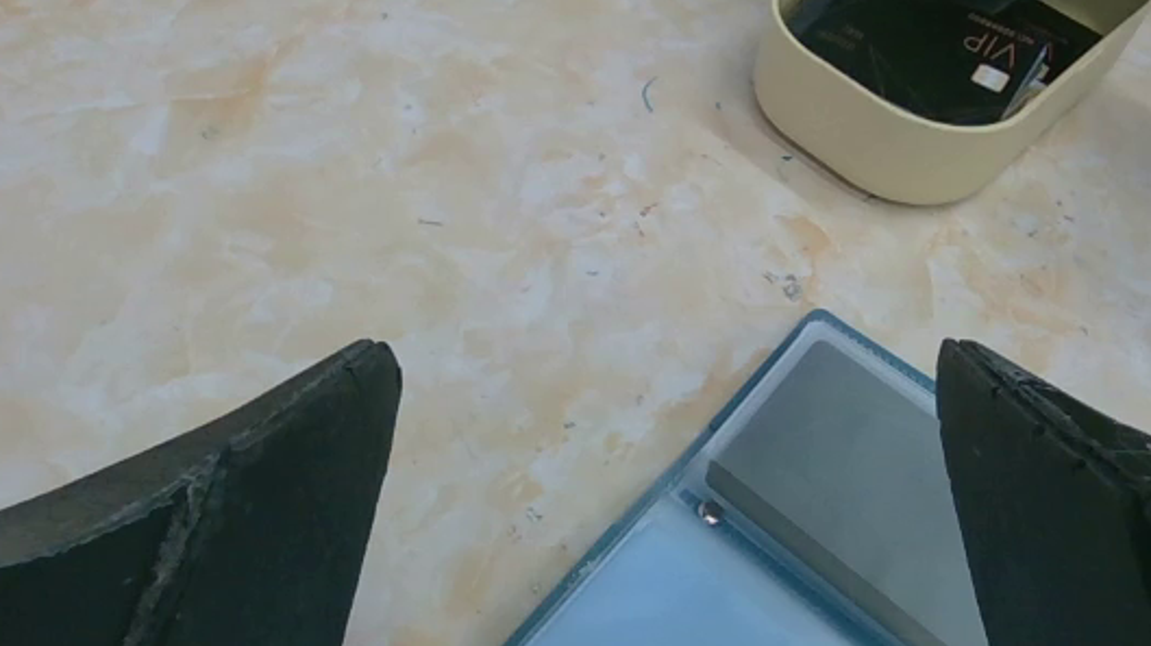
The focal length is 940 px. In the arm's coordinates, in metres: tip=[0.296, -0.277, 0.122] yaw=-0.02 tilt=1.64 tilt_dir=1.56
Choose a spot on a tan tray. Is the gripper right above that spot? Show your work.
Tan tray: pixel (919, 159)
Spot straight below the gripper: (607, 613)
Error right in the picture ~ 0.097 m
Error up in the picture ~ 0.151 m
Picture right, in the arm's axes = (cos(yaw), sin(yaw)) = (cos(-0.02), sin(-0.02)) = (1.000, -0.020)
Picture up, in the arm's axes = (-sin(yaw), cos(yaw)) = (0.020, 1.000)
Move = error right * picture right + error up * picture up = 0.097 * (1.000, -0.020) + 0.151 * (0.020, 1.000) = (0.100, 0.149) m
Target = tip + move = (0.296, -0.277) + (0.100, 0.149) = (0.396, -0.128) m
Length of the move = sqrt(0.100**2 + 0.149**2) = 0.179 m
Lined up (within 0.02 m)? 0.179 >= 0.02, so no
